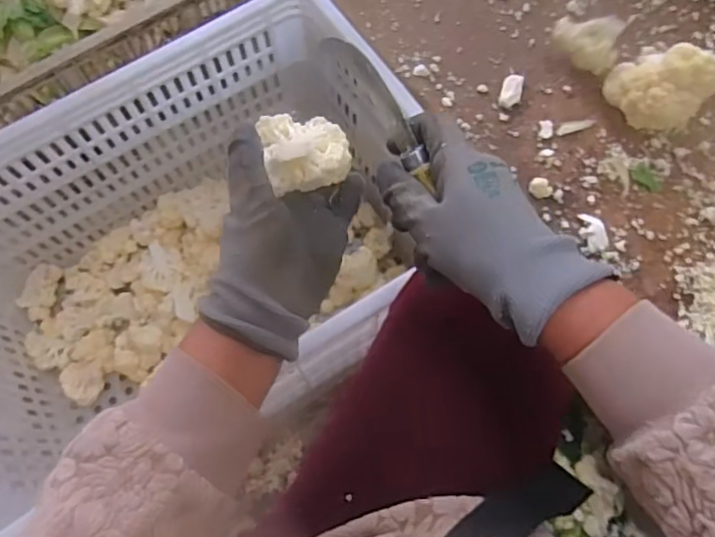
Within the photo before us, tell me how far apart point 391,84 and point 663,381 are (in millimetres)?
373

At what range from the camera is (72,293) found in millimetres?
727

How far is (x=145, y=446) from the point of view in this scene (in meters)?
0.305

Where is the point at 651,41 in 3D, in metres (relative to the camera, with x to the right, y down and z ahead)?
(0.292, -0.231, 0.588)

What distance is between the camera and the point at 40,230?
673mm

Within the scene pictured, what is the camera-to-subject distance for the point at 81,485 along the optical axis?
0.308 metres

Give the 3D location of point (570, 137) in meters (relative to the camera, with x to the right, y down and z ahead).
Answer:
(0.199, -0.128, 0.562)

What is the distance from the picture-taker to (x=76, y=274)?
749 millimetres

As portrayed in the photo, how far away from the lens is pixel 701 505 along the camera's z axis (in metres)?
0.278

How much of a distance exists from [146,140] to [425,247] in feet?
1.469

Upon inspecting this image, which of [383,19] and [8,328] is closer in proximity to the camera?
[383,19]

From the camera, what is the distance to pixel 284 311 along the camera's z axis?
1.138ft

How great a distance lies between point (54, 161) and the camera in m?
0.586

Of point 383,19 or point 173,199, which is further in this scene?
point 173,199

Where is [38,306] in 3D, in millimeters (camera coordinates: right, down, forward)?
(-414, 47, 735)

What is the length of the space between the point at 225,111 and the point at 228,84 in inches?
1.78

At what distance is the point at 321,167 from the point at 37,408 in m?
0.512

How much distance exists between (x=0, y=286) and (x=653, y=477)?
0.695 meters

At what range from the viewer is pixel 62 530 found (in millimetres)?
293

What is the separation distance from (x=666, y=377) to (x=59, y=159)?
1.876 ft
